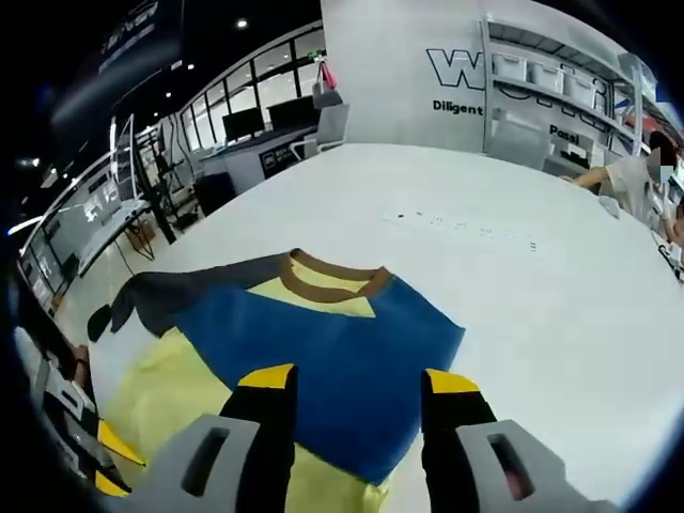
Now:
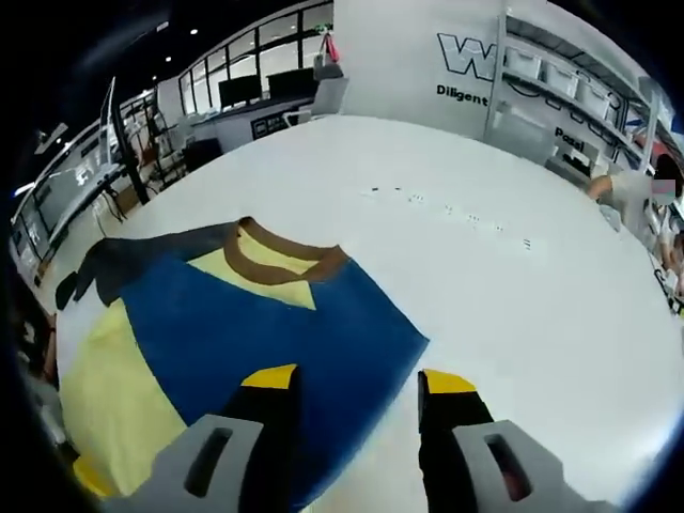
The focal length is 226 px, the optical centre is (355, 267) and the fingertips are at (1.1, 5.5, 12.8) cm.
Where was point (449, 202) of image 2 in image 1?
[464, 218]
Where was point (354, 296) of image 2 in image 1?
[403, 305]
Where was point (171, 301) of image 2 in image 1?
[235, 325]
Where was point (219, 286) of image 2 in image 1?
[282, 308]
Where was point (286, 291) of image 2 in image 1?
[347, 306]
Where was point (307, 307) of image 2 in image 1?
[368, 316]
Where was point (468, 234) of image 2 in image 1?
[485, 245]
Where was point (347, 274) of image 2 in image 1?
[394, 288]
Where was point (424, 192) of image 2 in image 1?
[442, 213]
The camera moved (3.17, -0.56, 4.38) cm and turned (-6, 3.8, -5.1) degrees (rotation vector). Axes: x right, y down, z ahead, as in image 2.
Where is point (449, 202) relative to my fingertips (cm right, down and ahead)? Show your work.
Same point in image 1: (464, 218)
Lens distortion: small
With the camera's turn undone = (464, 218) rotated by (6, -3.8, 5.1) degrees = (454, 204)
Disparity in x = 454 - 449 = 5 px, too small to triangulate
Depth by eye: about 29.4 cm
Right of the camera: about 13.5 cm
Down from the camera: about -9.4 cm
Offset = (right, down, depth) - fingertips = (13.5, -9.4, 29.4) - (1.1, 5.5, 12.8) = (12.4, -14.9, 16.6) cm
Between the fingers? no
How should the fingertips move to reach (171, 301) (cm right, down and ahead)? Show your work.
Same point in image 1: (235, 325)
Lens distortion: too large to triangulate
Depth by eye: about 16.1 cm
Right of the camera: about -17.5 cm
Down from the camera: about 3.2 cm
Offset = (right, down, depth) - fingertips = (-17.5, 3.2, 16.1) - (1.1, 5.5, 12.8) = (-18.6, -2.3, 3.3) cm
Between the fingers? no
